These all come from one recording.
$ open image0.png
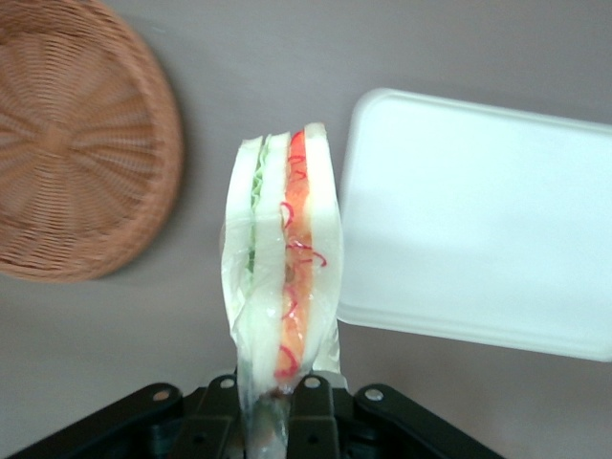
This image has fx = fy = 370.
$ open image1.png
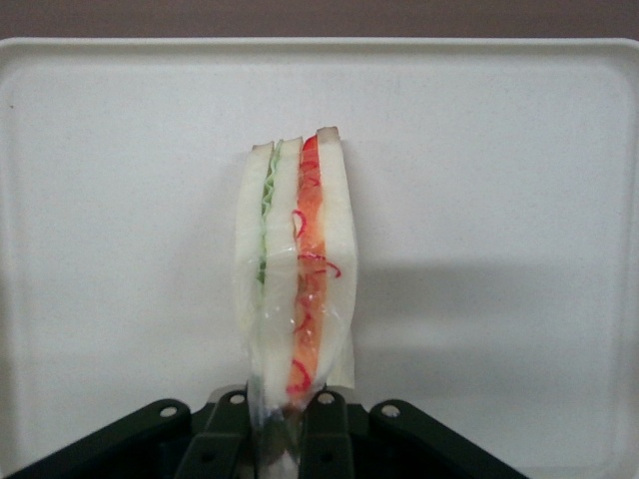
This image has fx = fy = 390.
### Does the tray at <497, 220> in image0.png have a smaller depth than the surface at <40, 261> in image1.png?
no

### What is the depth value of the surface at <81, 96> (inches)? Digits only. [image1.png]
8.4

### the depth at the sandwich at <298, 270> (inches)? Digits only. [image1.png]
5.3

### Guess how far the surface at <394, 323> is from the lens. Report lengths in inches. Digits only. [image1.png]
8.9

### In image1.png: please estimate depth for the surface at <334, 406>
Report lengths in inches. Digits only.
4.5

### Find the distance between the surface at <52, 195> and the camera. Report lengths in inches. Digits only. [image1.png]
8.6

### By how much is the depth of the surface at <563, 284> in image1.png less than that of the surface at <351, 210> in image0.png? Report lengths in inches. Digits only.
7.8

